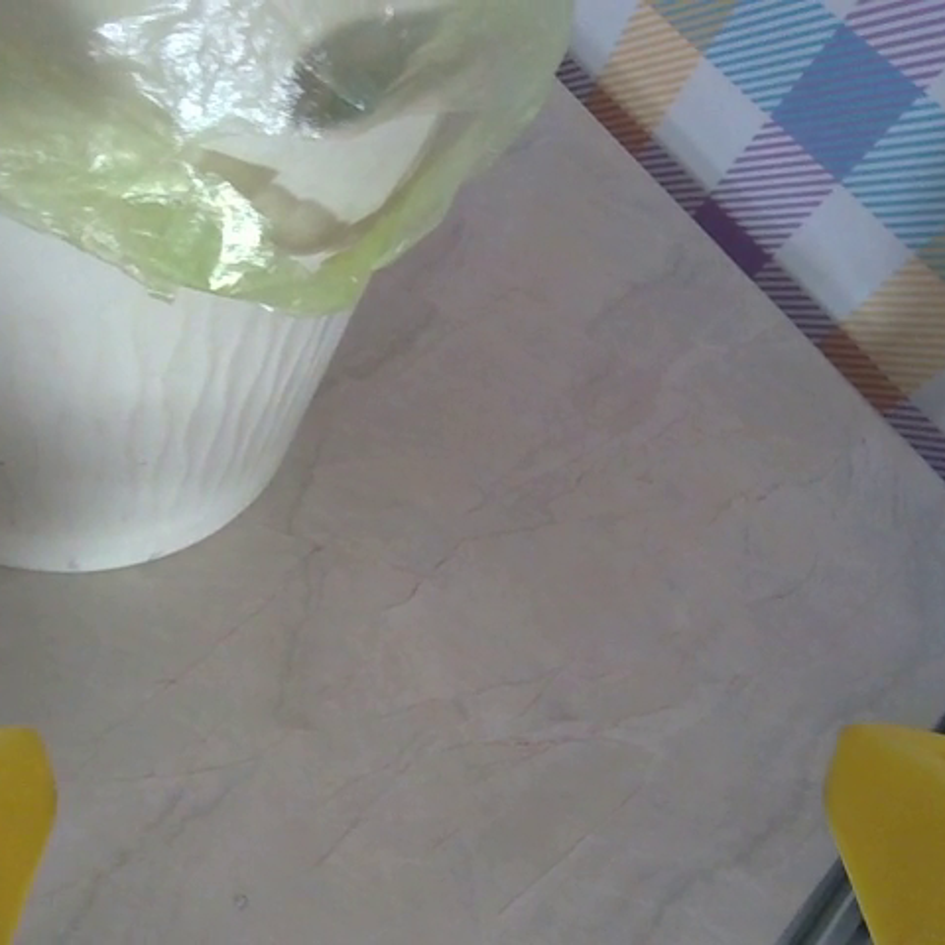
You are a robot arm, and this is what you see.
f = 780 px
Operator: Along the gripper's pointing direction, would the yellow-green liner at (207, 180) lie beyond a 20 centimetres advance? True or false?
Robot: false
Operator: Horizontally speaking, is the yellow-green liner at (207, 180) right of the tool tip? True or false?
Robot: false
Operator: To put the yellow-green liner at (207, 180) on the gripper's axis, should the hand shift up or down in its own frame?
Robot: up
